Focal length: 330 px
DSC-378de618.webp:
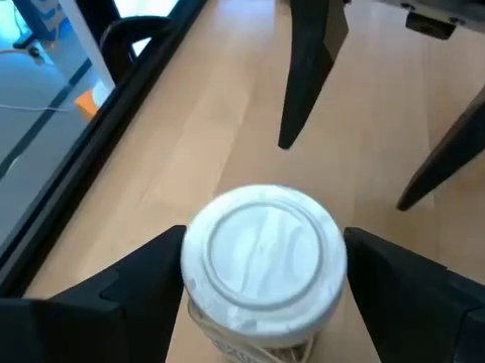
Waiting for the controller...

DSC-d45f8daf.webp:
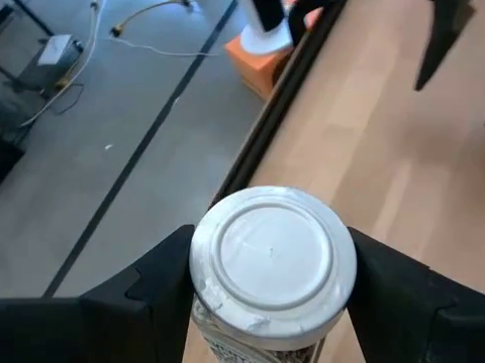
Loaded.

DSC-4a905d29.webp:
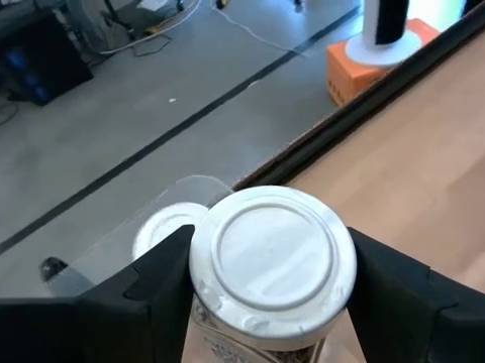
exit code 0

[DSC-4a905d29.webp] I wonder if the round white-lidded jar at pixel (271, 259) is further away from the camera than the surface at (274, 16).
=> no
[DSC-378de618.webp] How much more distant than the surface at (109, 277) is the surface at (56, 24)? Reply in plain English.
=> Measured from the camera, the surface at (56, 24) sits behind the surface at (109, 277) by 87.3 inches.
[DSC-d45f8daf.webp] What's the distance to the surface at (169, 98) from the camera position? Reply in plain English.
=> Looking through the camera, the surface at (169, 98) is about 78.9 inches away.
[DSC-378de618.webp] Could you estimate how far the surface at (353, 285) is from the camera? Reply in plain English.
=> Looking through the camera, the surface at (353, 285) is about 3.9 inches away.
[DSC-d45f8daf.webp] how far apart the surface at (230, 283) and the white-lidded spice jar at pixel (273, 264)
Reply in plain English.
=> The distance separating the surface at (230, 283) and the white-lidded spice jar at pixel (273, 264) is roughly 0.5 inches.
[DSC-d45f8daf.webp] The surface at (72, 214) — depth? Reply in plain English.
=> Along the camera's viewing axis, the surface at (72, 214) is 71.6 inches out.
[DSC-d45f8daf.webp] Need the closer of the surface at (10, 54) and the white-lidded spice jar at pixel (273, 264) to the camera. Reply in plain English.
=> Looking at the surface at (10, 54) and the white-lidded spice jar at pixel (273, 264), what sits nearer the lens is the white-lidded spice jar at pixel (273, 264).
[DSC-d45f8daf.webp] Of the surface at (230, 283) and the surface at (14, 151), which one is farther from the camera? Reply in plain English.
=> When the surface at (14, 151) and the surface at (230, 283) are compared by camera distance, the farther is the surface at (14, 151).
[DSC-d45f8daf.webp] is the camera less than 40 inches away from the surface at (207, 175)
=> no
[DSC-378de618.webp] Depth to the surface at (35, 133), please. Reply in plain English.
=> From where the picture was taken, the surface at (35, 133) is about 66.0 inches away.
